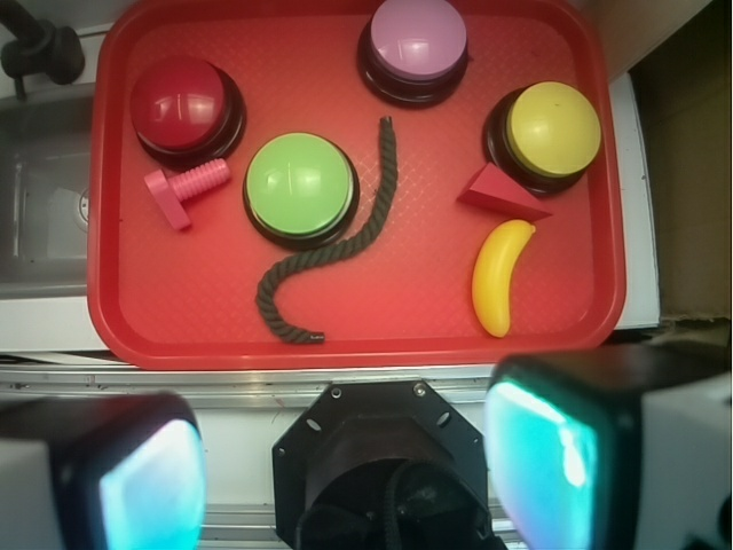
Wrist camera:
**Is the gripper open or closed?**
It's open.

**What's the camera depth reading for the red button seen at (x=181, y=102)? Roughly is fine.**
10 inches.

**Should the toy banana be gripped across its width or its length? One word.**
Width

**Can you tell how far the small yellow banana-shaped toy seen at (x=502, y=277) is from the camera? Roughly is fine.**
10 inches.

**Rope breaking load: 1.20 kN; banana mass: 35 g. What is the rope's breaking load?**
The rope's breaking load is 1.20 kN.

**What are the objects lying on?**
A red plastic tray.

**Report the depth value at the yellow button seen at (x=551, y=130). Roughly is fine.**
10 inches.

